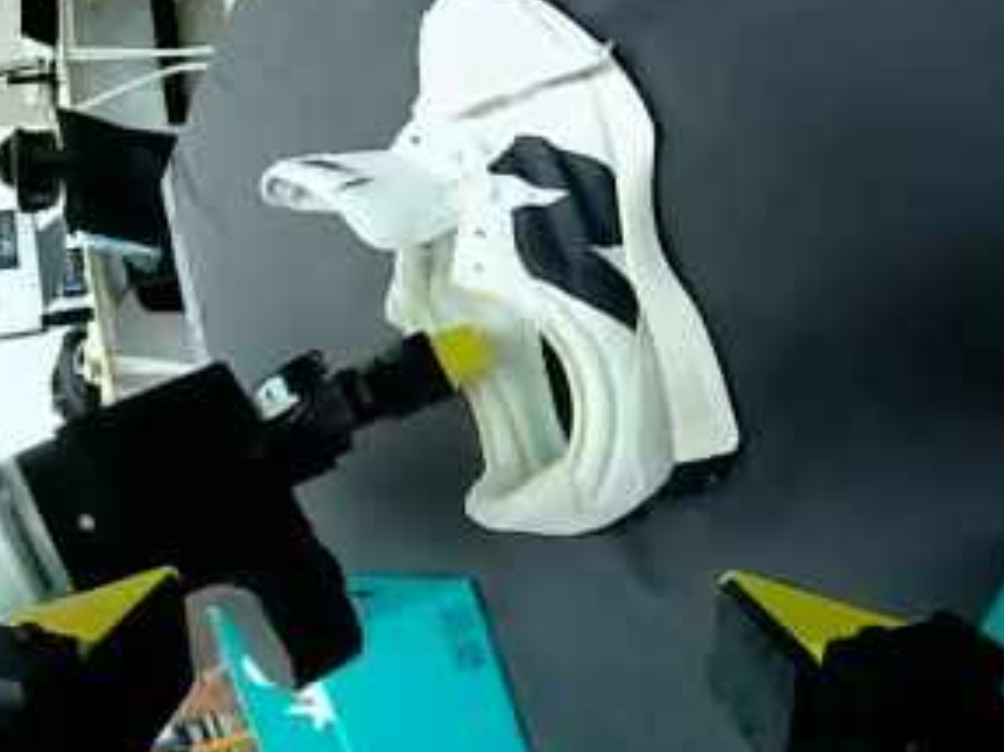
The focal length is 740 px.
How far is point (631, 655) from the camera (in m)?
0.402
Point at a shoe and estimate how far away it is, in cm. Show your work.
Pixel: (508, 201)
Edges: (420, 97), (667, 479)
Span in the image = √((667 - 420)² + (479 - 97)²) = 455 px
Real span ≈ 21.4 cm
Depth = focal length × real span / span in the image = 740 × 21.4 / 455 = 34.8 cm
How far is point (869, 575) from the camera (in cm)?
27.0
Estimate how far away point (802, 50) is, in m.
0.266
